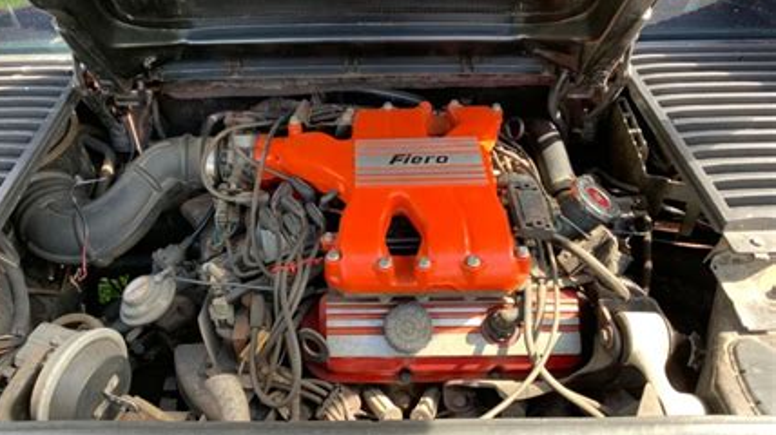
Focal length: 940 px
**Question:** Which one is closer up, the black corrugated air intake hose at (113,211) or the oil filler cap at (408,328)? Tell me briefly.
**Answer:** Closer: the oil filler cap

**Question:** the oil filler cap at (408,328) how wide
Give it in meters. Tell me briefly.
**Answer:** About 0.07m.

